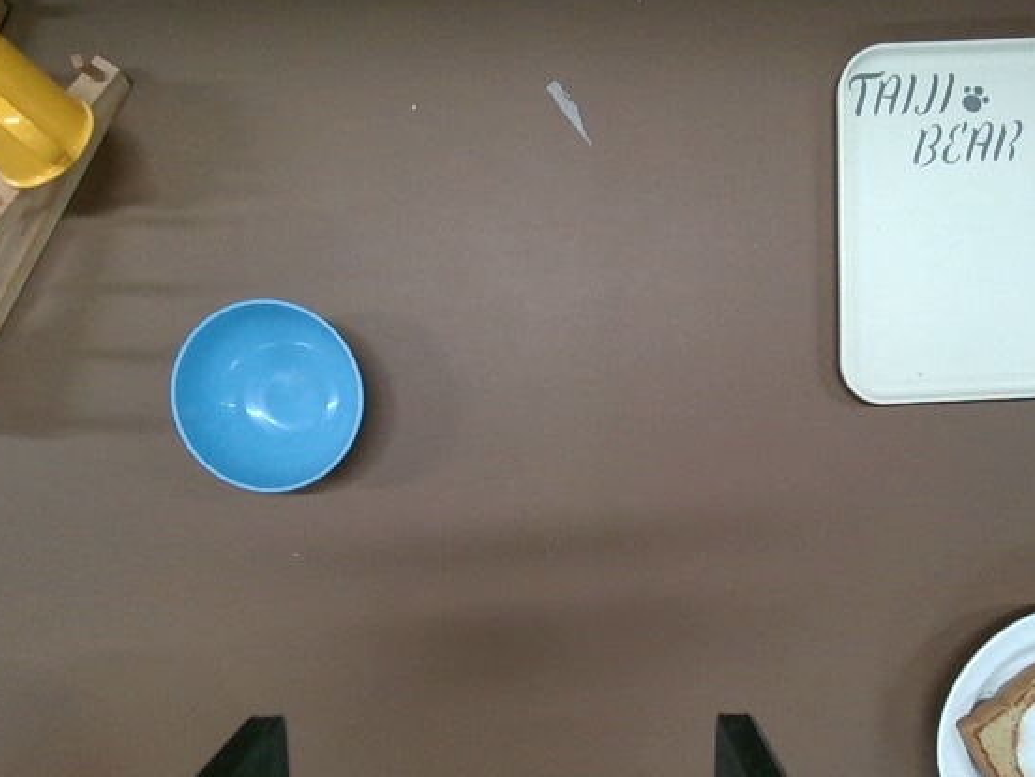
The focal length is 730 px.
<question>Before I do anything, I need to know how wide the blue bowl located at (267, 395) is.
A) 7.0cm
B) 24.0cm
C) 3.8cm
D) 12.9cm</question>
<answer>D</answer>
